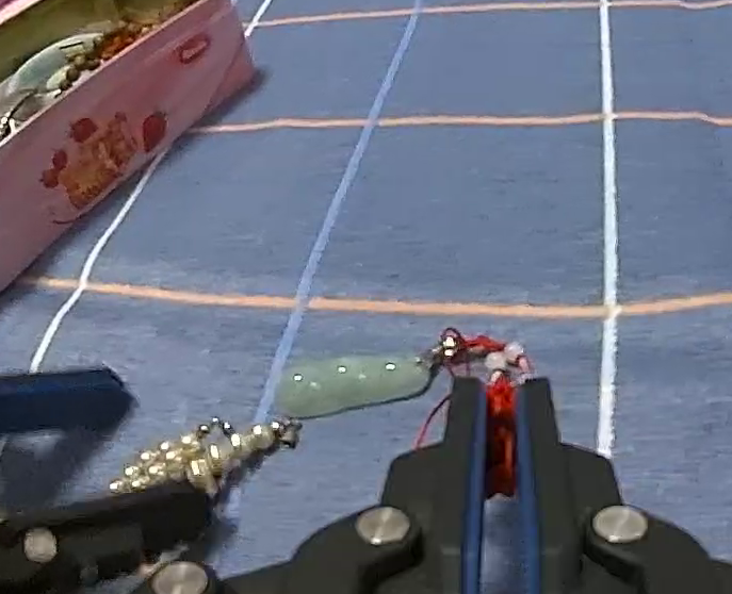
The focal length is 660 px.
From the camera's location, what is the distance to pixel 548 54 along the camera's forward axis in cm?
25.7

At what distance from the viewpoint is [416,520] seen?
0.084 metres

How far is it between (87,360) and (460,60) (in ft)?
0.634

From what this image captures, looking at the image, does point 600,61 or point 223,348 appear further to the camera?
point 600,61

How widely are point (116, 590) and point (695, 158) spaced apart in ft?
0.734

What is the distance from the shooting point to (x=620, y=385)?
0.158 metres

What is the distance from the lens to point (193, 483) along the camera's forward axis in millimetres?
161

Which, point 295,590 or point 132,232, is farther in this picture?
point 132,232

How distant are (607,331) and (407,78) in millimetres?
152

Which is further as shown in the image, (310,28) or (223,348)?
(310,28)

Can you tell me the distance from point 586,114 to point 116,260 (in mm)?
186

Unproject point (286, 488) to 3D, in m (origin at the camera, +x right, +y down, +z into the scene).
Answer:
(-0.022, 0.049, 0.164)

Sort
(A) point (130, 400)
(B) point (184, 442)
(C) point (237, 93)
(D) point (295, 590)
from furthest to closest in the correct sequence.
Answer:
1. (C) point (237, 93)
2. (A) point (130, 400)
3. (B) point (184, 442)
4. (D) point (295, 590)

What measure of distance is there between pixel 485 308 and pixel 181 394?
0.094m

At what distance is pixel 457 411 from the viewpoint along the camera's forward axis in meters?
0.109

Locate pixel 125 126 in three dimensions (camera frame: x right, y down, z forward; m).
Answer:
(-0.103, -0.068, 0.255)

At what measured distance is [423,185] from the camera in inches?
8.85

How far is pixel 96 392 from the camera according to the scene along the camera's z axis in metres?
0.181

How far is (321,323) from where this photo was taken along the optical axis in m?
0.196

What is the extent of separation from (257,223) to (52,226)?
0.092 metres

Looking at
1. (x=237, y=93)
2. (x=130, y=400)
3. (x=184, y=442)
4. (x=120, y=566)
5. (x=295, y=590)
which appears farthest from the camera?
(x=237, y=93)

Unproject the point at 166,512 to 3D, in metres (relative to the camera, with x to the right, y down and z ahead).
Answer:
(-0.050, 0.053, 0.149)

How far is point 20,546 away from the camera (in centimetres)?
11.6
